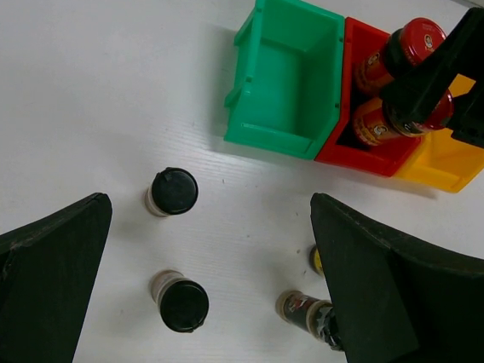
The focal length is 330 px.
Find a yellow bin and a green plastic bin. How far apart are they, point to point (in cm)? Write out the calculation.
Yellow bin: pixel (445, 163), depth ≈ 49.5 cm
Green plastic bin: pixel (282, 102), depth ≈ 45.2 cm
Difference across the image ≈ 26.5 cm
Depth difference = 49.5 - 45.2 = 4.3 cm
Straight-line distance = √(difference across the image² + depth difference²) = √(26.5² + 4.3²) = 26.8 cm
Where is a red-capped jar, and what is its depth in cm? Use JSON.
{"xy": [412, 43], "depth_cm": 35.8}
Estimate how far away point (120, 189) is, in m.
0.371
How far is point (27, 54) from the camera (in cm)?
36.9
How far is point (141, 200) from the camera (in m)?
0.375
